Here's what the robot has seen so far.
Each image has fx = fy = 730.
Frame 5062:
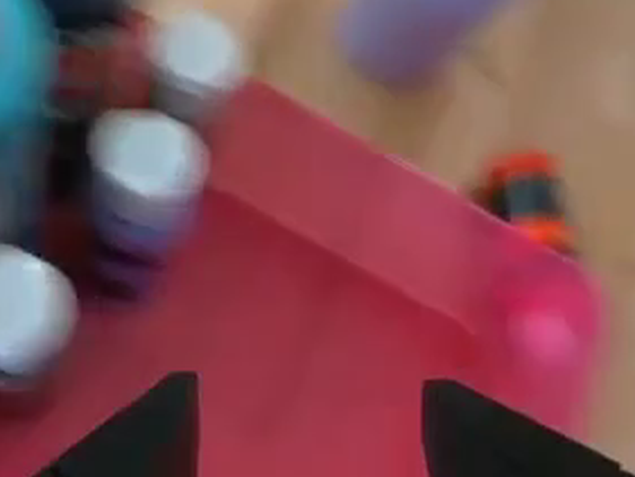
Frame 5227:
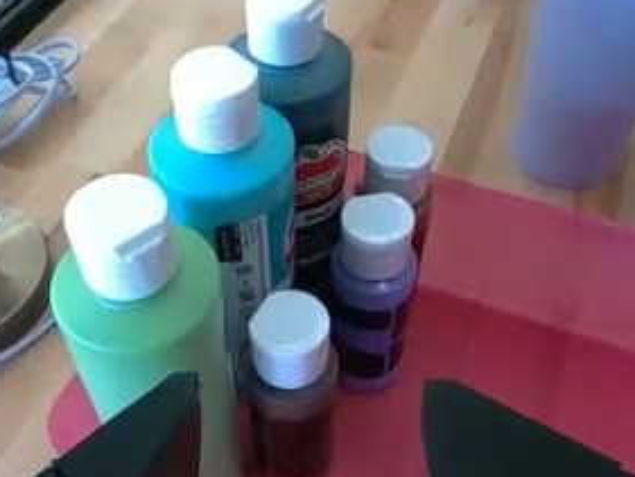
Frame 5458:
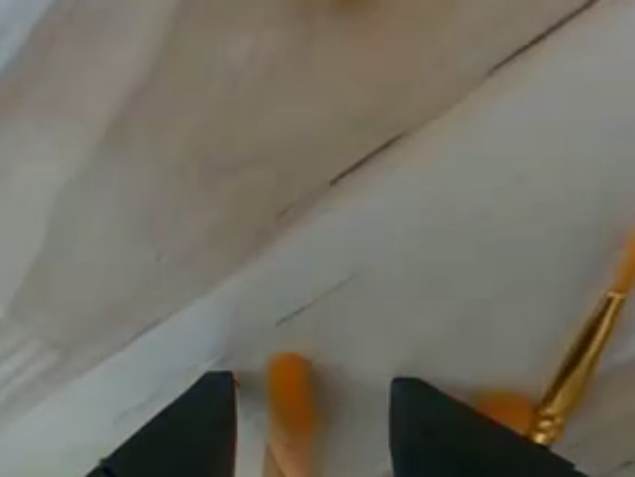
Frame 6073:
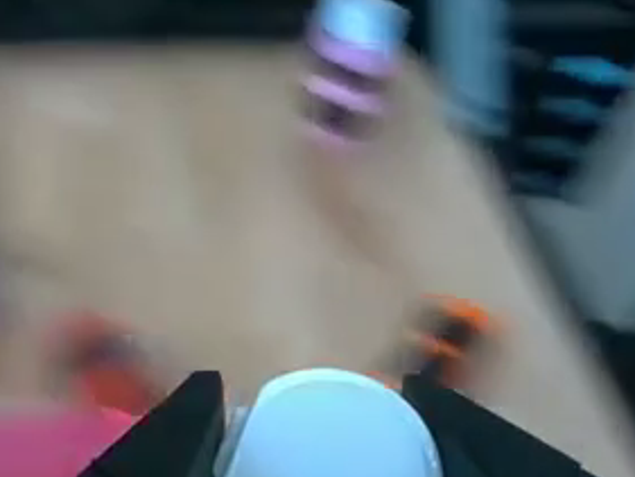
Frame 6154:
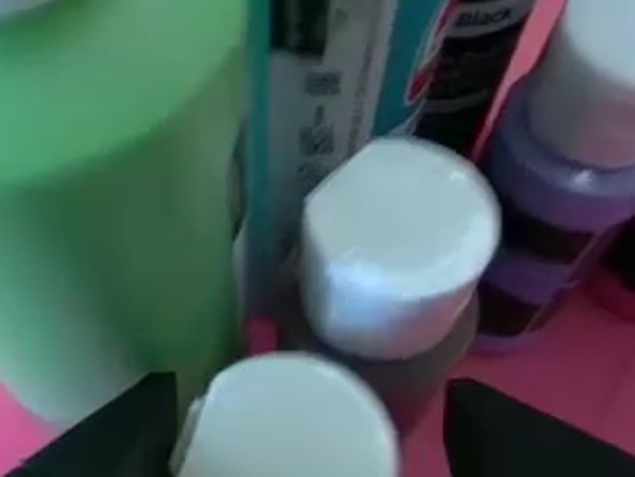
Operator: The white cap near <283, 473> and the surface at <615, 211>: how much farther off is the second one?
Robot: About 2.3 inches
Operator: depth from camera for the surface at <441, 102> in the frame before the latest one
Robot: About 21.2 inches
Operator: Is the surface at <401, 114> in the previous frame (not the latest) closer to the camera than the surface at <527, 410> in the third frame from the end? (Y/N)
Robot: N
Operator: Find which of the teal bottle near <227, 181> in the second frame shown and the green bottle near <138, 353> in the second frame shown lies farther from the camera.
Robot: The teal bottle
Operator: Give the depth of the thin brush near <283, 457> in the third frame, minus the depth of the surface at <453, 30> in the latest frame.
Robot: -1.6 inches
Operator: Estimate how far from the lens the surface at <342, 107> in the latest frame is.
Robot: About 4.9 inches
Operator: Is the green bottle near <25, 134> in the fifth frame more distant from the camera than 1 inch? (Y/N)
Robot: Y
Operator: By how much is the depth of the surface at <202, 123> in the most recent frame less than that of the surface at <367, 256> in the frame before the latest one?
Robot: 14.0 inches
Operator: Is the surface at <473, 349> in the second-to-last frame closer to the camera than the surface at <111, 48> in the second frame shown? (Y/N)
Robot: Y
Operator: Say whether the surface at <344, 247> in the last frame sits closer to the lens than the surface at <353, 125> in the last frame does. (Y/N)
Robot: Y
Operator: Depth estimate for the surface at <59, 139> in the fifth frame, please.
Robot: About 2.4 inches
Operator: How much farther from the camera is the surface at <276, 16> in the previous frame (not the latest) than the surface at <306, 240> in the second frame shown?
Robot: 9.5 inches
